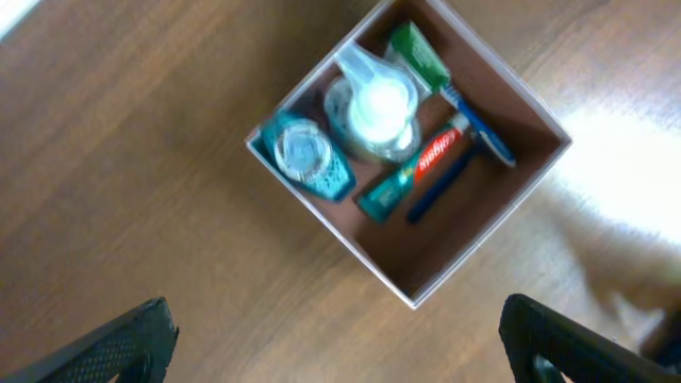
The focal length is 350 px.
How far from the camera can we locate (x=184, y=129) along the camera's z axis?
361mm

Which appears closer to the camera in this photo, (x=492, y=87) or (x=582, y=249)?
(x=492, y=87)

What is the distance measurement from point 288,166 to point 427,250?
21.8 cm

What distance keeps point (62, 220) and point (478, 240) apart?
41.4 centimetres

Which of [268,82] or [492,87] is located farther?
[268,82]

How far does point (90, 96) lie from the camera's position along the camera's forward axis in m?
0.358

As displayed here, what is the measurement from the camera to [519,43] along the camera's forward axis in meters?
0.367

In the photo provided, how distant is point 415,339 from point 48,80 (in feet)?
1.562

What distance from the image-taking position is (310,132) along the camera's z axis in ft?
0.636

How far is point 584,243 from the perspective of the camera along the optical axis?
37.6cm

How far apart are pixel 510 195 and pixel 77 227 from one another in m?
0.432

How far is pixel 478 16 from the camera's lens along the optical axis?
14.36 inches

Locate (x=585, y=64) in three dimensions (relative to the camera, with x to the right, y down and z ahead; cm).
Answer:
(26.4, -13.8, 36.9)

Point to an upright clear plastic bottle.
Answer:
(375, 106)

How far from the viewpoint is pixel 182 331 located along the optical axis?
0.368m

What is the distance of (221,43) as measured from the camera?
359 mm

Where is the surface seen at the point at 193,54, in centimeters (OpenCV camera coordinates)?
(-15.5, -14.4, 35.9)
